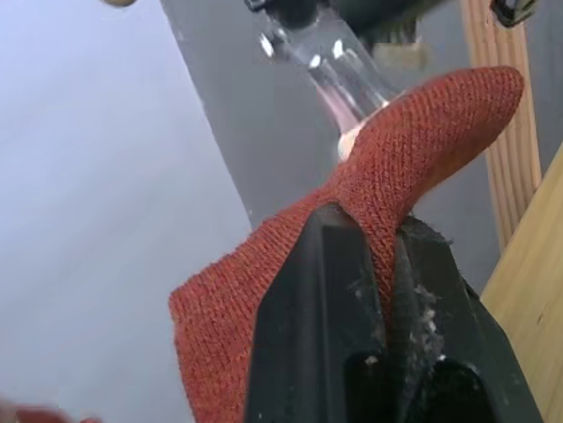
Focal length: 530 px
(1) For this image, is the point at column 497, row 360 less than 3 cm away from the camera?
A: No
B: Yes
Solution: A
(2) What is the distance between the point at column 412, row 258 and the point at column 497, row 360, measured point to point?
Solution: 1.9 cm
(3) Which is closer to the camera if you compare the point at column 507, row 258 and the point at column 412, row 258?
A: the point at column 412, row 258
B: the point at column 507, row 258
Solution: A
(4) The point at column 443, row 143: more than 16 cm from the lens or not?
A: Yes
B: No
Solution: B
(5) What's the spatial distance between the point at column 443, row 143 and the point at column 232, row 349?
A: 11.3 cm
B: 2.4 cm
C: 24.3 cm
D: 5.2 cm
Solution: D
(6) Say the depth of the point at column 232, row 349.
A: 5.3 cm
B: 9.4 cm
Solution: B
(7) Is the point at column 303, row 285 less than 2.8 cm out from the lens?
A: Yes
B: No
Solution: B
